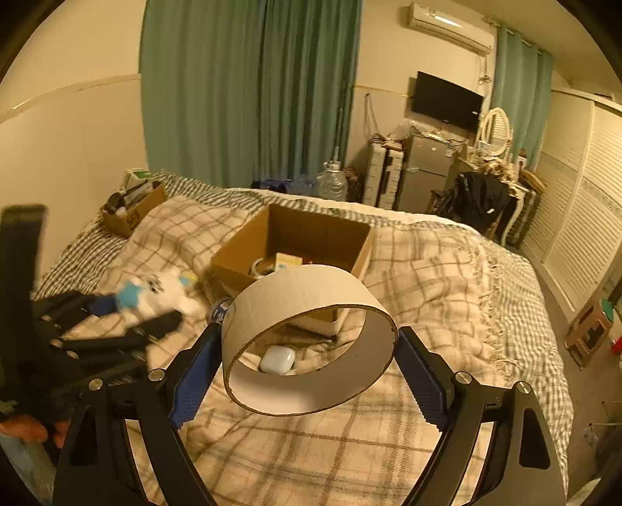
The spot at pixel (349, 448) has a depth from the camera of 167 mm.
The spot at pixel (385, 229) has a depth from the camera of 524 mm.
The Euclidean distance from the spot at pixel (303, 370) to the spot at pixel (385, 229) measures 356 mm.
